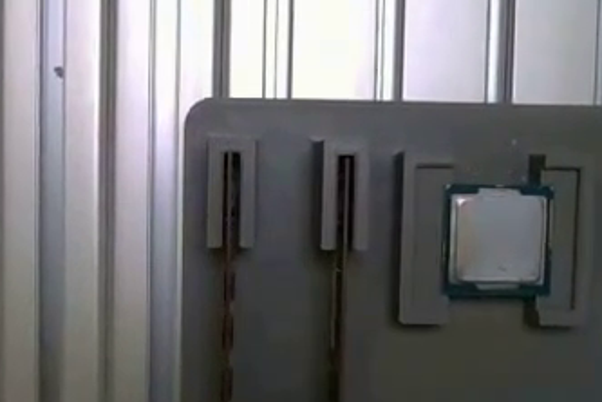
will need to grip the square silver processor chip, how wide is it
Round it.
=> 0.03 m
